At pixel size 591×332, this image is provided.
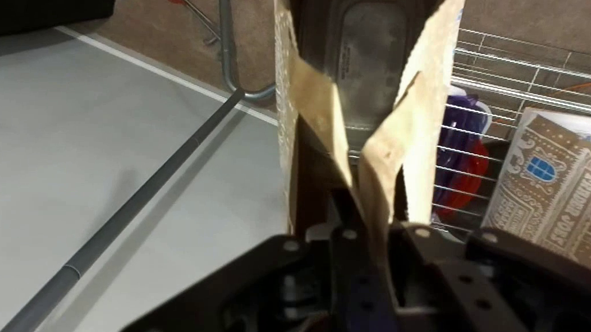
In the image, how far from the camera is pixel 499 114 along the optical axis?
844 millimetres

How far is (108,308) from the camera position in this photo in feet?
2.25

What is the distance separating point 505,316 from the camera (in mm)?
85

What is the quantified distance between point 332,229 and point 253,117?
1.51 metres

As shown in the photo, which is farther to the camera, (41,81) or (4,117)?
(41,81)

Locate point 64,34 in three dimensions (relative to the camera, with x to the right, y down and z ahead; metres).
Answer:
(-0.884, -0.503, 1.598)

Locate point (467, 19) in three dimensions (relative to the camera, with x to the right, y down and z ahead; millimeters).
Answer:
(574, -489, 1448)

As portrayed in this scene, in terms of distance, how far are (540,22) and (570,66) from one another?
18.0cm

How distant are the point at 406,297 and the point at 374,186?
3.8 centimetres

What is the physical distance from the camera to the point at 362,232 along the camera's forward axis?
0.13m

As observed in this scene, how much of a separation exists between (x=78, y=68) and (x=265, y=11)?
67.4 centimetres

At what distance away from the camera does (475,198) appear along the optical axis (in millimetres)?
797

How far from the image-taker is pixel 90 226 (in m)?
0.82

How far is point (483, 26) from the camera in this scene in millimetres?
1448

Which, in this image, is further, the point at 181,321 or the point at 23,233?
the point at 23,233

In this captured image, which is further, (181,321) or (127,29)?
(127,29)

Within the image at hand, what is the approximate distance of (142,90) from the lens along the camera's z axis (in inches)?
56.72

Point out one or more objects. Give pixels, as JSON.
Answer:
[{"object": "handles", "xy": [321, 104]}]
